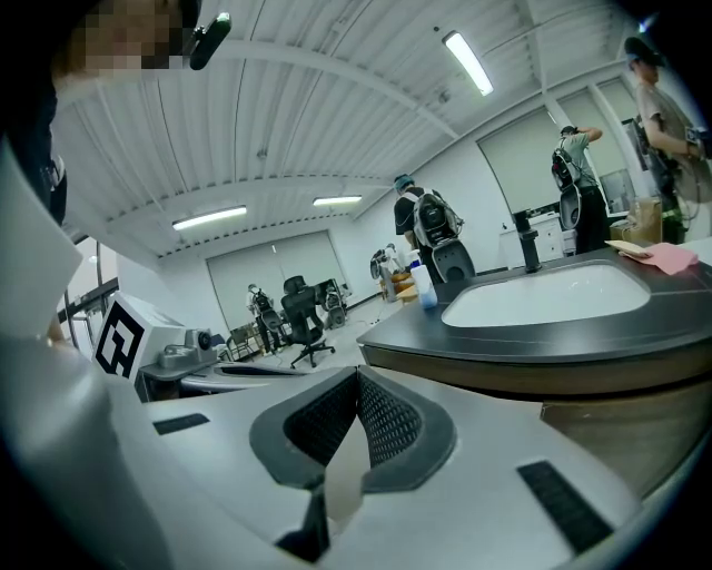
Q: What depth would a depth sensor at the camera report for point (x=330, y=134)? Tell me briefly.
A: About 1.9 meters from the camera.
Q: Order point (x=372, y=342) and point (x=486, y=183) by distance to the camera: which is closest? Tell me briefly.
A: It looks like point (x=372, y=342) is nearer.
Q: Between point (x=246, y=249) and point (x=476, y=335), which is nearer the lens? Tell me briefly.
A: Point (x=476, y=335) is nearer.
Q: Would you say point (x=473, y=200) lies more than 1 meter from where the camera is? Answer yes or no.
A: yes
Q: Measure how far point (x=486, y=183) and point (x=476, y=335) are from each other. Tell me briefly.
A: Best guess: 3.7 meters.
Q: Give the depth of point (x=404, y=167) relative to the camera. Tell me briefly.
A: 3.4 meters.
